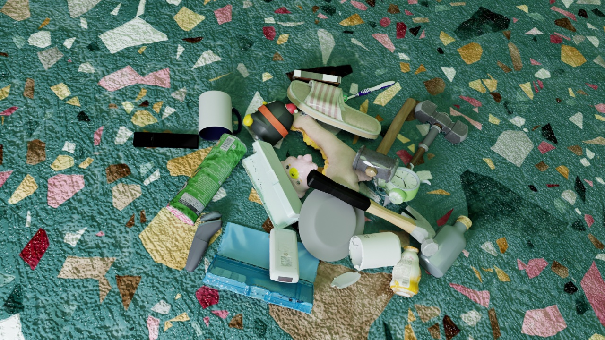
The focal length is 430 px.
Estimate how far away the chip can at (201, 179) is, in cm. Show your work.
Opposite edges: (237, 137), (178, 218)
Physical size across the line of sight ~ 22.9 cm
Size in the image = sqrt((237 - 178)**2 + (218 - 137)**2) = 100 px
Distance = focal length * physical size / size in the image = 430 * 22.9 / 100 = 98.5 cm
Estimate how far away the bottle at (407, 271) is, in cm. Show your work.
Opposite edges: (411, 246), (402, 296)
Physical size across the line of sight ~ 11.5 cm
Size in the image = sqrt((411 - 402)**2 + (296 - 246)**2) = 51 px
Distance = focal length * physical size / size in the image = 430 * 11.5 / 51 = 97.0 cm
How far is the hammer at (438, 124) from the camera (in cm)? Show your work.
Opposite edges: (445, 113), (383, 204)
Physical size across the line of sight ~ 28.3 cm
Size in the image = sqrt((445 - 383)**2 + (204 - 113)**2) = 110 px
Distance = focal length * physical size / size in the image = 430 * 28.3 / 110 = 110.6 cm
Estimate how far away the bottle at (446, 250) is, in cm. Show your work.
Opposite edges: (468, 218), (427, 270)
Physical size across the line of sight ~ 15.9 cm
Size in the image = sqrt((468 - 427)**2 + (270 - 218)**2) = 66 px
Distance = focal length * physical size / size in the image = 430 * 15.9 / 66 = 103.6 cm
